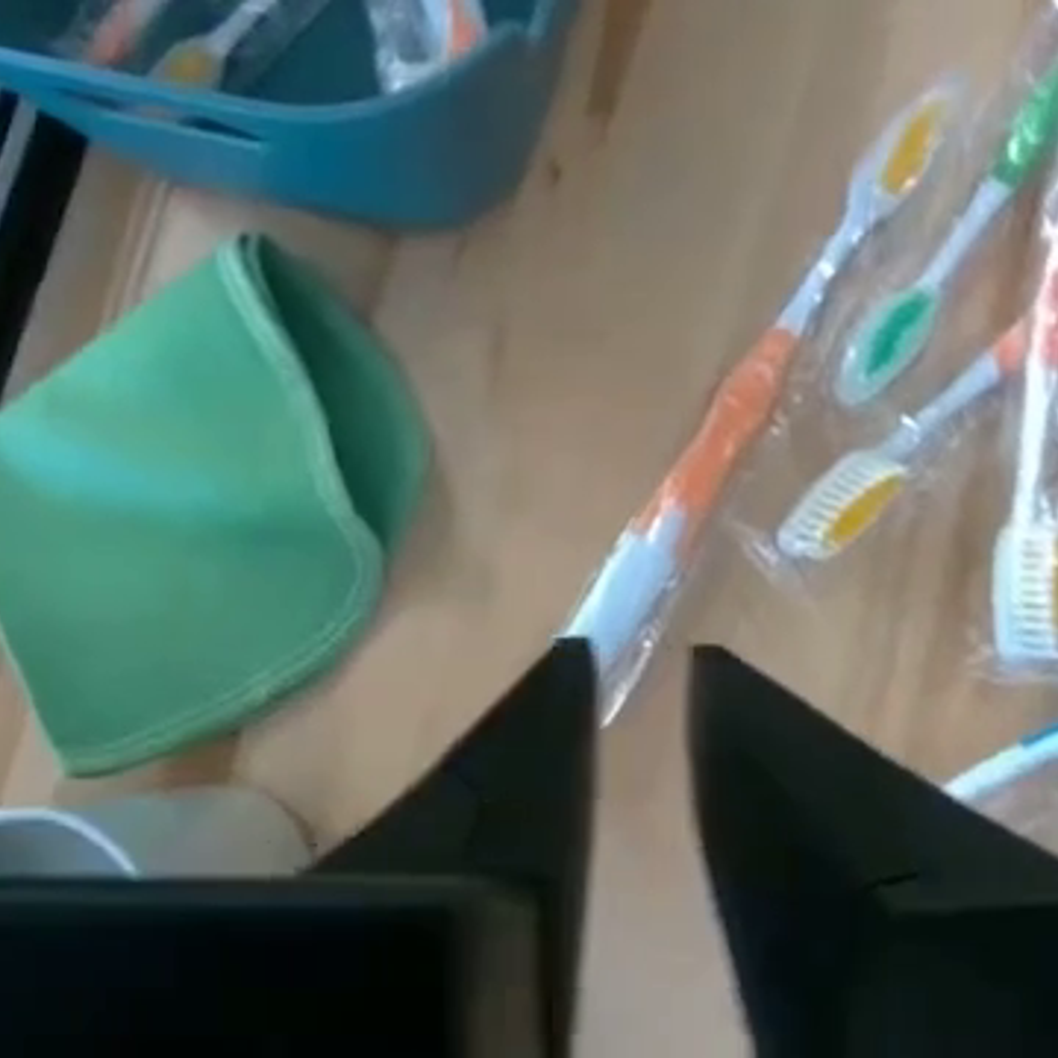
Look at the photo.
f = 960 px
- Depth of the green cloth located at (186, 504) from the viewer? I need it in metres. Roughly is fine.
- 0.23 m
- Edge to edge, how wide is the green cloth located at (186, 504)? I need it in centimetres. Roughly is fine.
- 12 cm
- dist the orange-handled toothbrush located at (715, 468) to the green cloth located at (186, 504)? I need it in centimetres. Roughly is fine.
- 13 cm
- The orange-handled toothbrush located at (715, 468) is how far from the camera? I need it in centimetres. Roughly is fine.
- 23 cm
